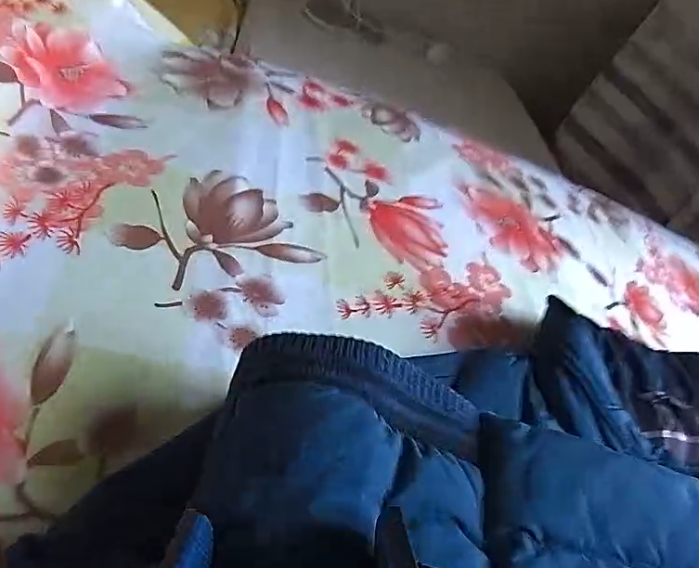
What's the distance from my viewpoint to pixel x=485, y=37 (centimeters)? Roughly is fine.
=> 104 cm.
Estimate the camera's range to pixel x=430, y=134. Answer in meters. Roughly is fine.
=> 0.39 m.
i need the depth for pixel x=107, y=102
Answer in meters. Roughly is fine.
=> 0.28 m.
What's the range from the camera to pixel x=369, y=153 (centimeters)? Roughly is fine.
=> 34 cm.
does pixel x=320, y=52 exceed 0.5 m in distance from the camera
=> Yep.
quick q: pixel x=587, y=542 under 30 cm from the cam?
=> Yep.
